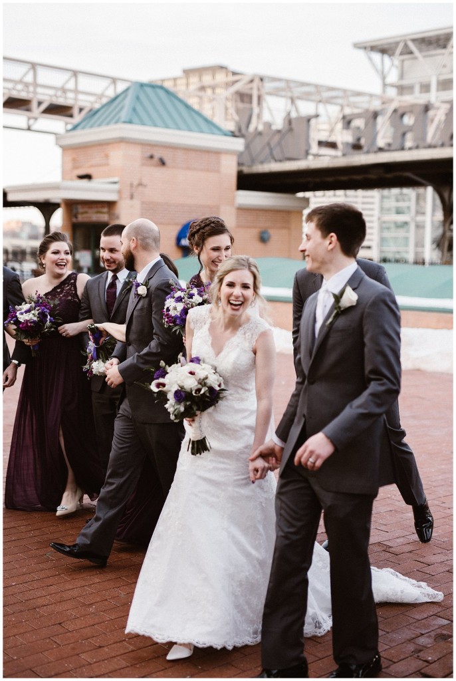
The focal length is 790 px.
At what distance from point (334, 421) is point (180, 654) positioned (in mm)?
1405

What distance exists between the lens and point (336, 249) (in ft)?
10.9

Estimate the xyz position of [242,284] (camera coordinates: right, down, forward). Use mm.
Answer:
(70, -273, 3904)

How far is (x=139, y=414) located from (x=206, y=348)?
39.8 inches

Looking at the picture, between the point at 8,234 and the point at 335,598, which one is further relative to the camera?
the point at 8,234

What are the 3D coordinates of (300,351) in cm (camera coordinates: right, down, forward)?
(32, 5, 354)

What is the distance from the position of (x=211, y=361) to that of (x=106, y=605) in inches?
59.6

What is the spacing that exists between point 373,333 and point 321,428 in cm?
47

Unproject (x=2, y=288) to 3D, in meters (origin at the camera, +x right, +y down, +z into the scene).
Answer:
(-1.78, -0.41, 6.29)

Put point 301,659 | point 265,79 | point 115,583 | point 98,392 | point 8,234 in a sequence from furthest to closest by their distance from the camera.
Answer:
point 8,234, point 265,79, point 98,392, point 115,583, point 301,659

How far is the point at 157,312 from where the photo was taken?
15.8ft

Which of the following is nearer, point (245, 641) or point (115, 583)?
point (245, 641)

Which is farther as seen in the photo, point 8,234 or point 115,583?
point 8,234

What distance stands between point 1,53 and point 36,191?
90.6ft

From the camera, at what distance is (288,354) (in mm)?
16672

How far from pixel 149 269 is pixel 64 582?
196 centimetres

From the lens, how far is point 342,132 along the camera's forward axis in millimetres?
36094

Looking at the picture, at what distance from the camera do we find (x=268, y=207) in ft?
110

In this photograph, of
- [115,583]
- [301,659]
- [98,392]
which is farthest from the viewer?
[98,392]

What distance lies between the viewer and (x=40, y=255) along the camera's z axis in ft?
20.0

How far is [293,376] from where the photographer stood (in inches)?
552

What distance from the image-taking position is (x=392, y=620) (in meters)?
4.22

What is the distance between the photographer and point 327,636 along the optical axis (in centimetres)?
401
